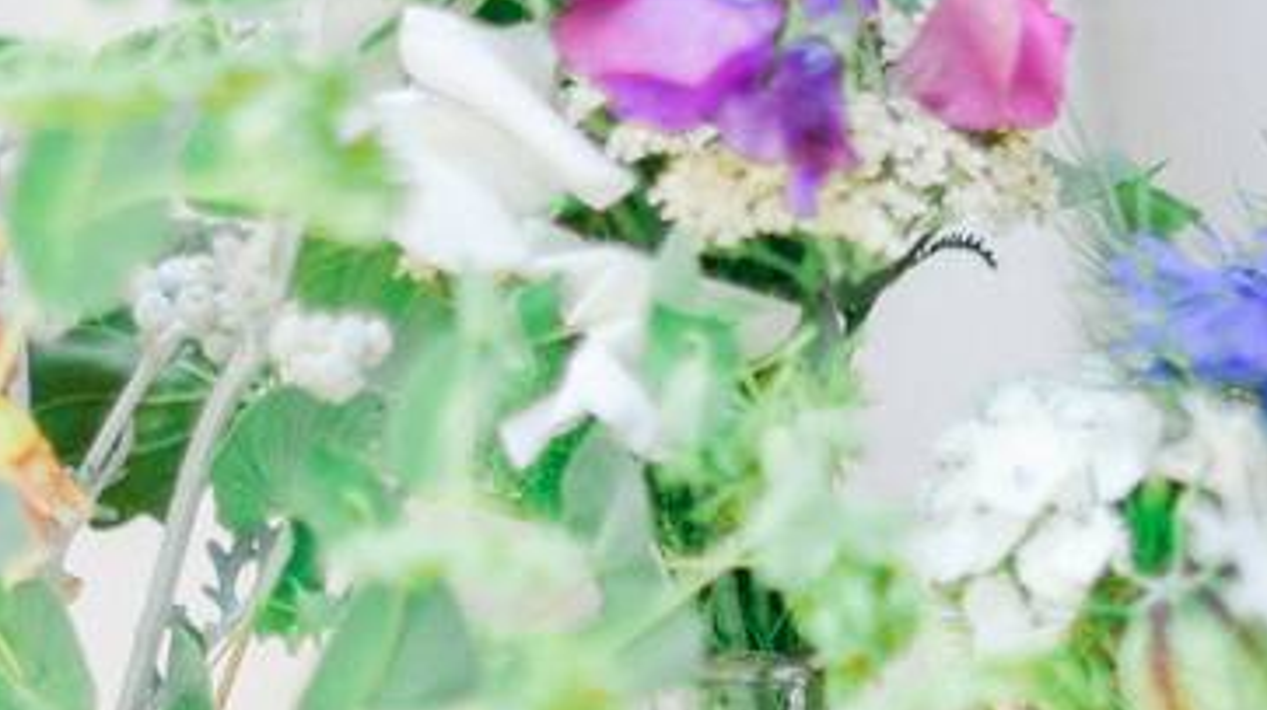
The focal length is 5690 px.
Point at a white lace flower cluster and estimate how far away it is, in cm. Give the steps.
Location: (862, 194)
Opposite edges: (610, 155), (1055, 183)
Size in pixels = sqrt((1055 - 610)**2 + (183 - 155)**2) = 446 px
Actual size ~ 5.9 cm
Depth = focal length * actual size / size in pixels = 5690 * 5.9 / 446 = 75.3 cm
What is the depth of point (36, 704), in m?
0.776
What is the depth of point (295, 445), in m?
0.790
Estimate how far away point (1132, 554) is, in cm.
74.5
